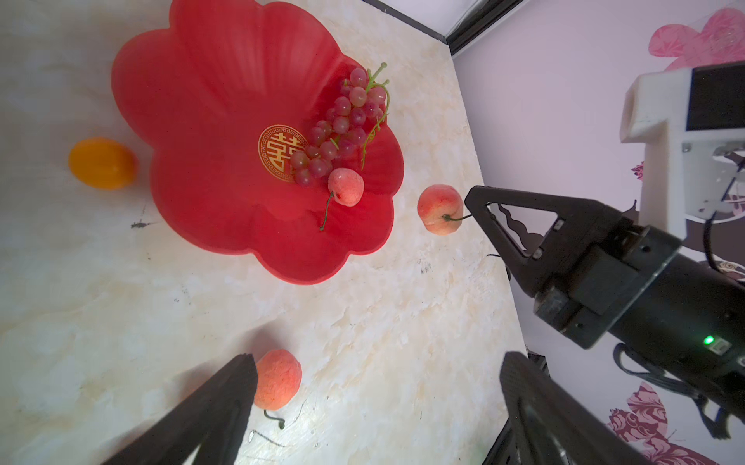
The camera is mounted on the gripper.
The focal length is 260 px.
Q1. What horizontal direction in the frame should the peach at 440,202 be shifted so that it lines up with the gripper?
A1. left

Q2. Within the camera frame, is the red flower-shaped fruit bowl at 221,83 situated up or down from the peach?
A2. up

Q3. To reach the red flower-shaped fruit bowl at 221,83, which way would the peach need to slide across the image, right or left?
A3. left

